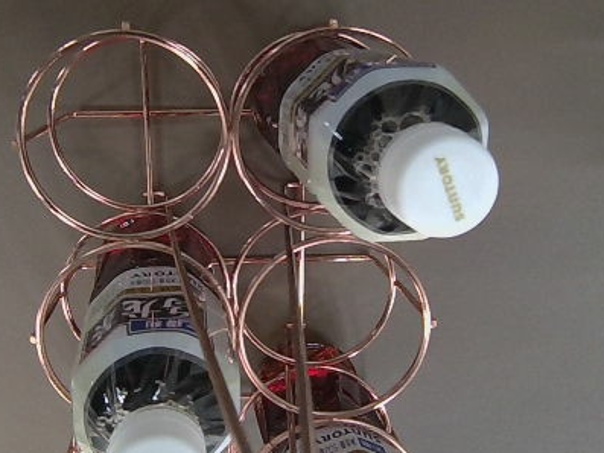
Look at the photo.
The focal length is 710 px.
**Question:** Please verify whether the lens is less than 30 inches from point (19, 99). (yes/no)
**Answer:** yes

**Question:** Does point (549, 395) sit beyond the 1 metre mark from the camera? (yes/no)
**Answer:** no

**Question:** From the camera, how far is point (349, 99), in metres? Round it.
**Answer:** approx. 0.23 metres

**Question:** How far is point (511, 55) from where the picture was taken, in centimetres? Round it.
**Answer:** approx. 41 centimetres

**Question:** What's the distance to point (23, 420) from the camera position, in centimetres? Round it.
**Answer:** approx. 43 centimetres

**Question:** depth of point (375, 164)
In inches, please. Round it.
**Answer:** approx. 9 inches

